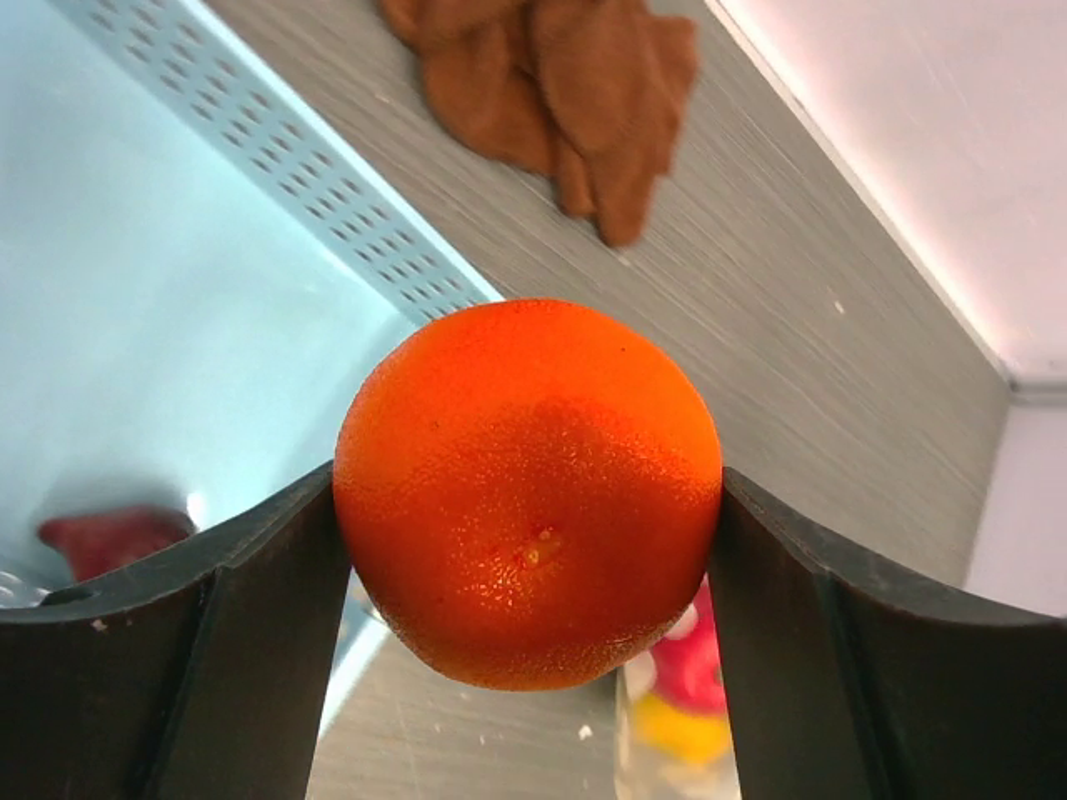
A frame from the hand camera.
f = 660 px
**Question:** The orange toy: how wide? Reply in plain English.
**Answer:** Around 0.070 m across.

**Question:** How far are the orange toy @ column 529, row 494 and the blue basket @ column 149, row 334 from each other? Reply in plain English.
**Answer:** About 0.253 m, straight-line.

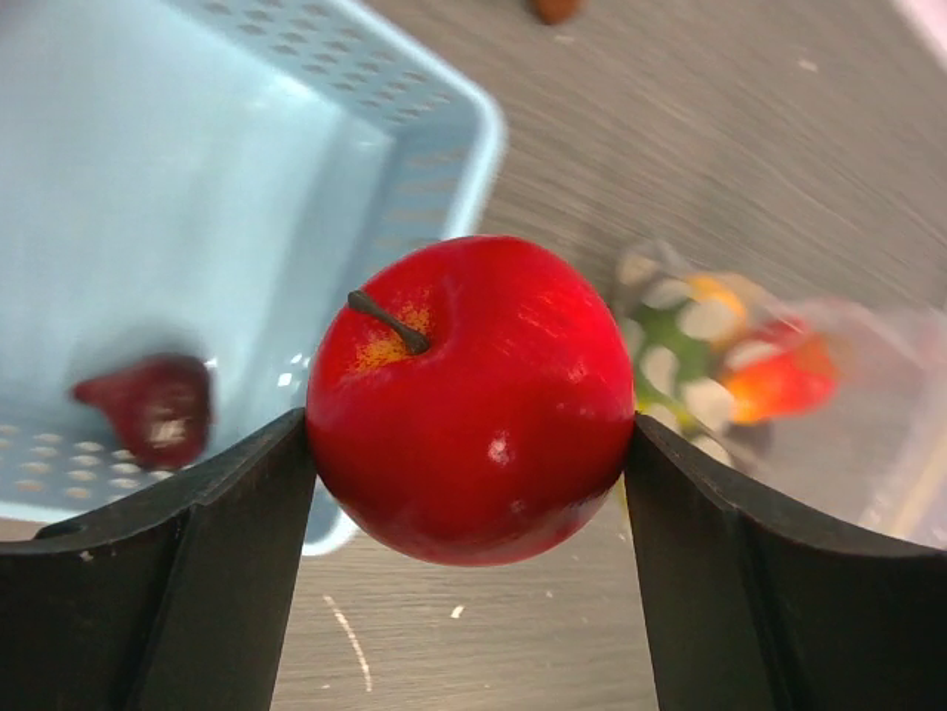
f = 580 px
**Question:** The glossy red toy apple: how wide? Reply in plain English.
**Answer:** Around 0.071 m across.

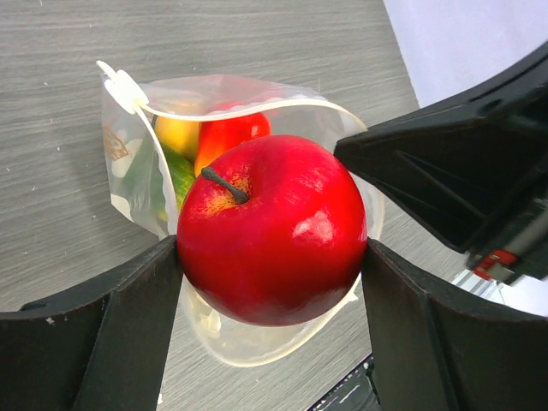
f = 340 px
**Question:** The shiny red apple: how wide? Reply in plain English.
**Answer:** Around 0.071 m across.

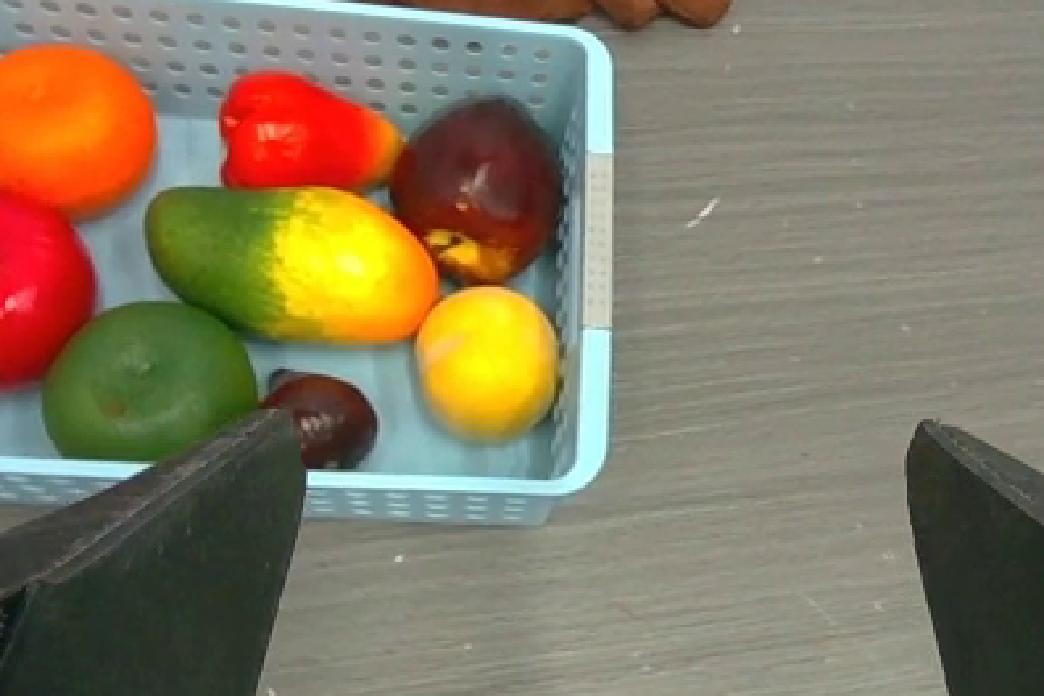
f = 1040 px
**Question:** The dark purple fruit: how wide? Reply in plain English.
**Answer:** Around 0.069 m across.

